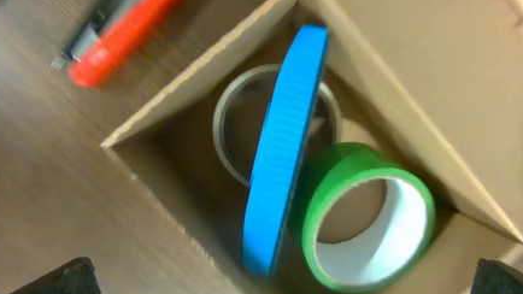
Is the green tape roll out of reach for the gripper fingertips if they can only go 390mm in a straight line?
Nope.

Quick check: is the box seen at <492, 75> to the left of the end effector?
Nope.

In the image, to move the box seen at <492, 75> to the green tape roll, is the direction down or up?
Down.

